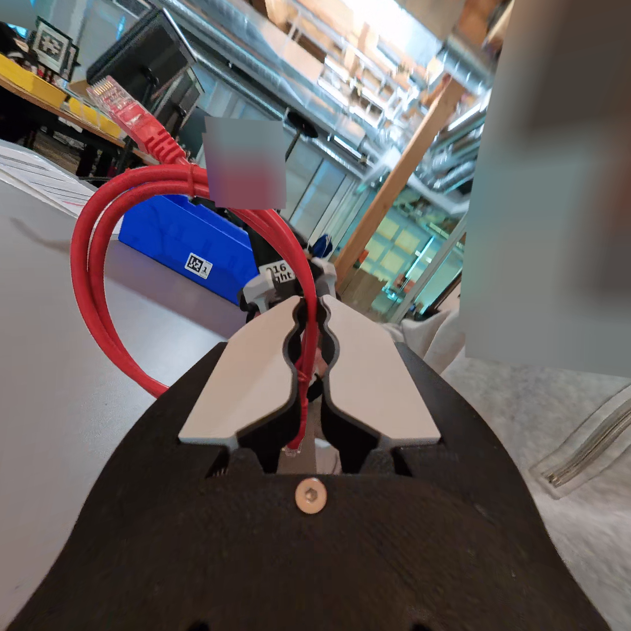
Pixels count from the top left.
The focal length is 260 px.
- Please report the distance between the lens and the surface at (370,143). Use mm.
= 4842
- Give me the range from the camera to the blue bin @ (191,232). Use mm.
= 430
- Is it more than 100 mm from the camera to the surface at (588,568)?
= yes
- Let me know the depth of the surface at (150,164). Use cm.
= 253.8
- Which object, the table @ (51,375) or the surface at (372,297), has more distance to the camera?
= surface at (372,297)
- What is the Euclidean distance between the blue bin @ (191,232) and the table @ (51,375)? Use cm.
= 30.7
